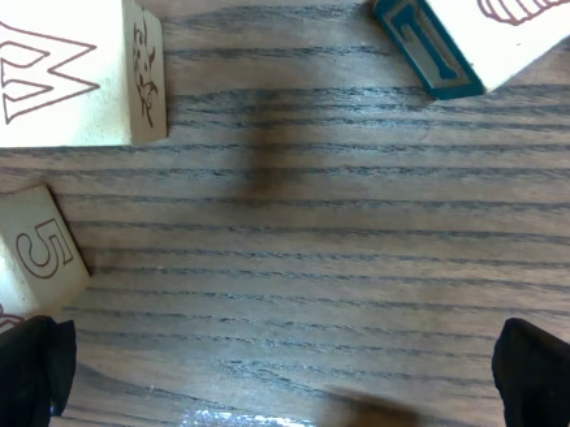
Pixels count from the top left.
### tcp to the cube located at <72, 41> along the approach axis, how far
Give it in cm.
1.7 cm

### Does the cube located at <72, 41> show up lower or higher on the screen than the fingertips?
Higher

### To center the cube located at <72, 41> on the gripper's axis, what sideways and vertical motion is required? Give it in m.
Left by 0.038 m / up by 0.063 m

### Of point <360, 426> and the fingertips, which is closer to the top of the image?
The fingertips

